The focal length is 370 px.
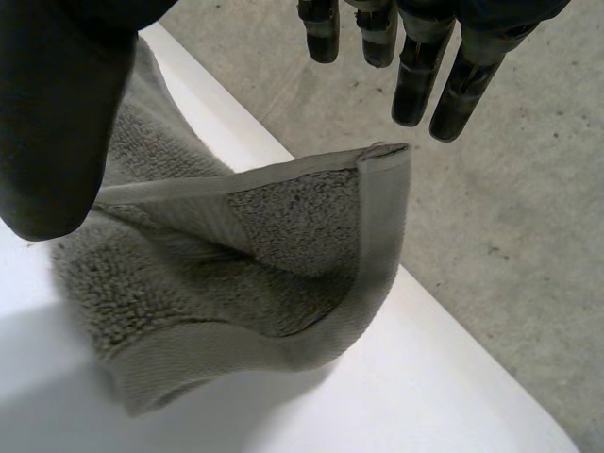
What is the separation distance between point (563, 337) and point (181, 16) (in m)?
0.824

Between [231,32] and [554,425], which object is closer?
[554,425]

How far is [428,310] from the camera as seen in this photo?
47.2 centimetres

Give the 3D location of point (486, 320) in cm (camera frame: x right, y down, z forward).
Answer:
(26.2, 13.6, 51.6)

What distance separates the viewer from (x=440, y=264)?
538 mm

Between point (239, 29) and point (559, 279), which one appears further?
point (239, 29)

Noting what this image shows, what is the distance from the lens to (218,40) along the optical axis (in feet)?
2.225

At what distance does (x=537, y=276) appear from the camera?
19.22 inches

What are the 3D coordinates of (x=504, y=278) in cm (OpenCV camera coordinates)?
(28.1, 7.6, 50.4)

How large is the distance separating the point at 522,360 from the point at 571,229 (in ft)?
0.612

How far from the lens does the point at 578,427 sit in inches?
18.80

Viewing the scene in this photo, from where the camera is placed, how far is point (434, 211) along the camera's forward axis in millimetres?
538

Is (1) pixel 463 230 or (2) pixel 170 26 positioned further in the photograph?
(2) pixel 170 26

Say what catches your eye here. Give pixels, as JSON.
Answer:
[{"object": "towel", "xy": [246, 265]}]

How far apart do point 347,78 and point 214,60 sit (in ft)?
0.865

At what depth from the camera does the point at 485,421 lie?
32.2 centimetres

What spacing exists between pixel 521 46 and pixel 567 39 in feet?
0.163

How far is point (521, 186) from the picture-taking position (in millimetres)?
491
